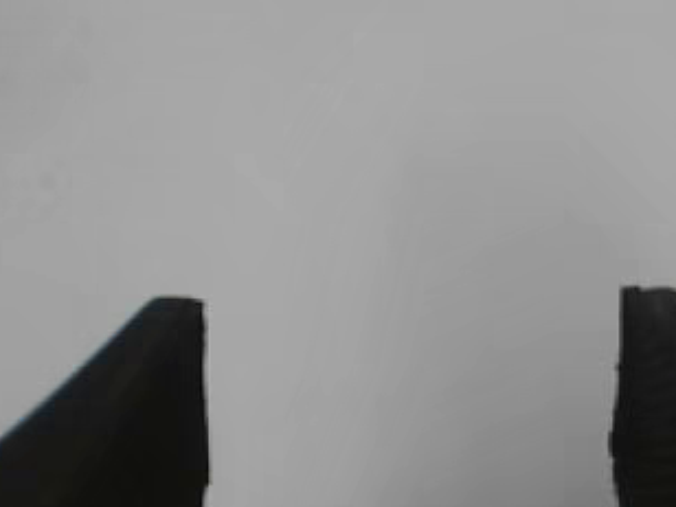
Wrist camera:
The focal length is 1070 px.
pixel (x=319, y=53) distance from pixel (x=547, y=435) (centimetres): 18.3
dist pixel (x=402, y=77) to pixel (x=303, y=73) (centimetres): 4.1
pixel (x=262, y=216) range from camera (centimetres): 40.7
distance from camera to pixel (x=617, y=139) (centimetres): 41.6
depth of pixel (x=319, y=53) (centimetres): 44.4
pixel (x=303, y=73) depth (centimetres): 44.0
direct distance pixel (x=262, y=216)–pixel (x=617, y=139) (centimetres): 14.2
z offset pixel (x=402, y=77) from pixel (x=547, y=435) (centimetres): 7.6
